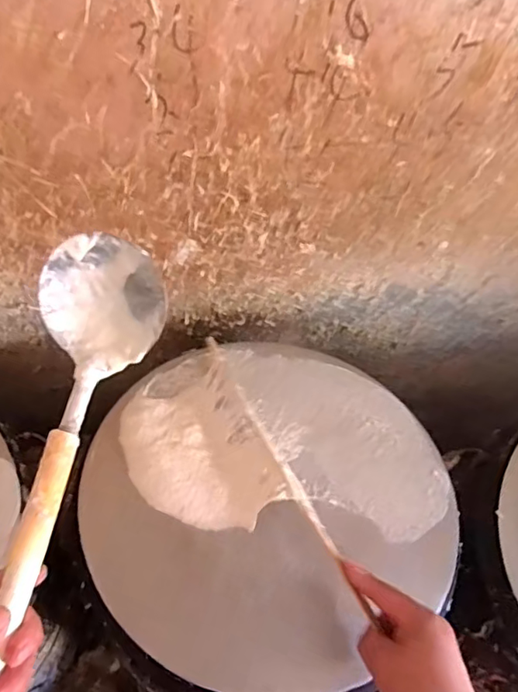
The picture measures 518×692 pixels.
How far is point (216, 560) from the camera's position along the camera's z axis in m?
0.505

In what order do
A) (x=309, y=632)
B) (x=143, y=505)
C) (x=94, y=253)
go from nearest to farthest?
(x=94, y=253) < (x=309, y=632) < (x=143, y=505)

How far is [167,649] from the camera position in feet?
1.502

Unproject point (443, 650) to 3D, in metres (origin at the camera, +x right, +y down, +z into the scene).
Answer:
(0.135, 0.224, 0.392)

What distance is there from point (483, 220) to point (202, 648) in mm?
505

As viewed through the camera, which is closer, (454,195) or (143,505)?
(143,505)

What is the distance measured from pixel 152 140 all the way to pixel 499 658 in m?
0.614

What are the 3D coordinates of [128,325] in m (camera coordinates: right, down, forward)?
(-0.102, -0.013, 0.428)

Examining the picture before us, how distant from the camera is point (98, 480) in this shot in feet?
1.743

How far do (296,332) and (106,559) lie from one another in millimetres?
393

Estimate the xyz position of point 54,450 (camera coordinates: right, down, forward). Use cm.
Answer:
(-14.4, 7.3, 36.8)

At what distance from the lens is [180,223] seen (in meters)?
0.581

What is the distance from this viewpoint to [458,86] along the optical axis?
19.87 inches

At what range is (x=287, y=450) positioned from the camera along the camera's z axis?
579mm

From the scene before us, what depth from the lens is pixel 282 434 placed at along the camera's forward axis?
0.591 meters

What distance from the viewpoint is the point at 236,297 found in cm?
68.5

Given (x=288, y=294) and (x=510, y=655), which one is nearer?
(x=510, y=655)

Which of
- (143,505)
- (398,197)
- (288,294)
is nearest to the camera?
(143,505)

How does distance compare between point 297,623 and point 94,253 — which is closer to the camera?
point 94,253

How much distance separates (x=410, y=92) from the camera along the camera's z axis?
502 mm

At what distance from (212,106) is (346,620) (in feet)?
1.488

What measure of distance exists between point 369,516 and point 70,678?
0.625 meters

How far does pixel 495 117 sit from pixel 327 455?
0.324 meters
